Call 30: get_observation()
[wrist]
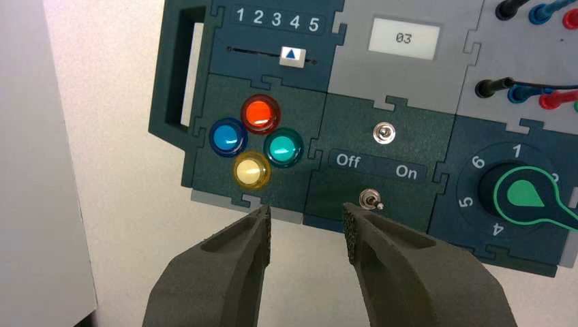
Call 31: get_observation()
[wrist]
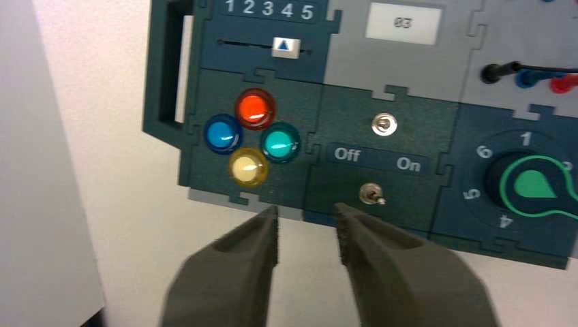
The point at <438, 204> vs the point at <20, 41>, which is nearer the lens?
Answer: The point at <438, 204>
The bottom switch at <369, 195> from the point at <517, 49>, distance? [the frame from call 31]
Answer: Approximately 14.1 centimetres
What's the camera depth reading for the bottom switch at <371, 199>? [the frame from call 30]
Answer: Approximately 24.0 centimetres
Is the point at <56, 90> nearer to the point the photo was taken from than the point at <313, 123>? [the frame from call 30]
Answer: No
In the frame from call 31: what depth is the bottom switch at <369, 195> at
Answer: Approximately 23.4 centimetres
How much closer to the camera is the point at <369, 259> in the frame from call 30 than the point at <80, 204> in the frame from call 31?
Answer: 26.2 centimetres
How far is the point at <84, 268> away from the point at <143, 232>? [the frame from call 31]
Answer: Approximately 9.0 centimetres
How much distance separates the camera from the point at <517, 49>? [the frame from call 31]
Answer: Approximately 19.6 centimetres
